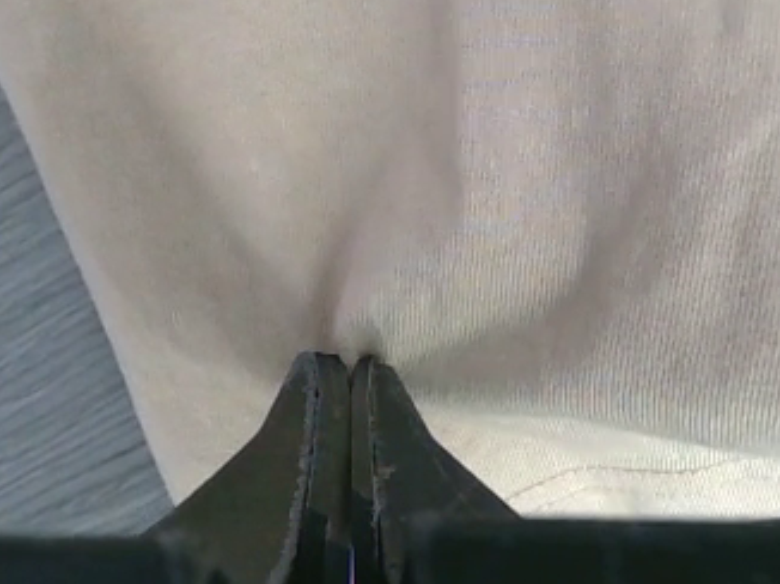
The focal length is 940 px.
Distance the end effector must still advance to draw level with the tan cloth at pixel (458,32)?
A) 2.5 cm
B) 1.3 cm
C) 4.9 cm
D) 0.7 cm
A
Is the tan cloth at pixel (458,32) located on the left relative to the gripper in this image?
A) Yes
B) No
B
